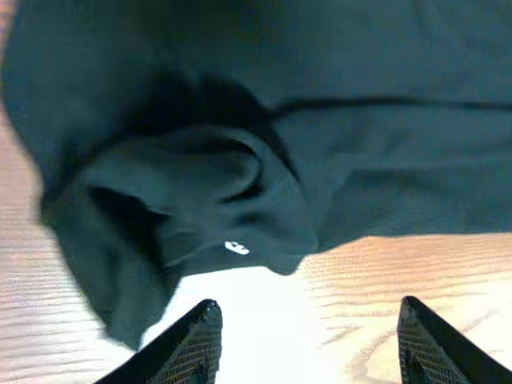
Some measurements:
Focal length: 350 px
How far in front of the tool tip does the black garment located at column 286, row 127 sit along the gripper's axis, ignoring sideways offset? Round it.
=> 19 cm
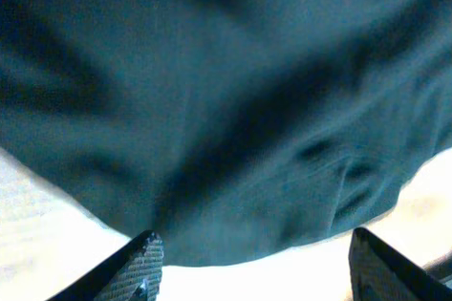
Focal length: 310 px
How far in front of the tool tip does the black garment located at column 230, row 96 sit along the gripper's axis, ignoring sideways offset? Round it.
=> 8 cm
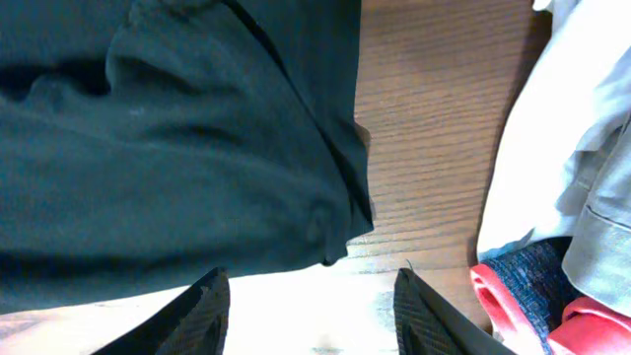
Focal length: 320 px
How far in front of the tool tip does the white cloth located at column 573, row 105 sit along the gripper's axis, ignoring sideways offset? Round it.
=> 8 cm
